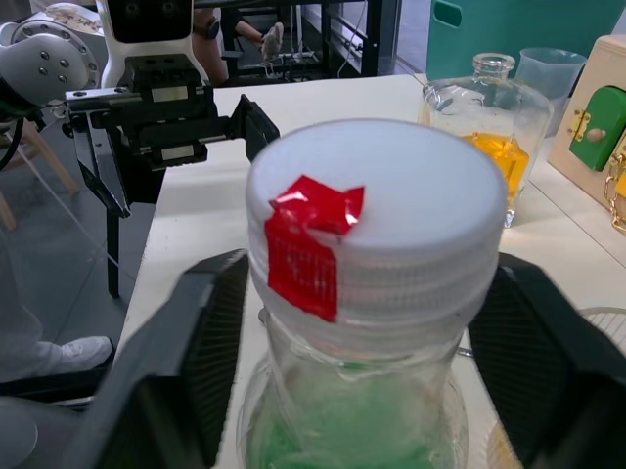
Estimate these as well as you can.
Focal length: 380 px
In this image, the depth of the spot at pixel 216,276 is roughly 7 centimetres.
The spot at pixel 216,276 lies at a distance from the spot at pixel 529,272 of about 6 centimetres.
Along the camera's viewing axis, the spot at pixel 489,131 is 30 centimetres out.
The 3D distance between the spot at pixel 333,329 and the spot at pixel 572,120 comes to 44 centimetres.
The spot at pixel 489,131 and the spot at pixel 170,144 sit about 24 centimetres from each other.
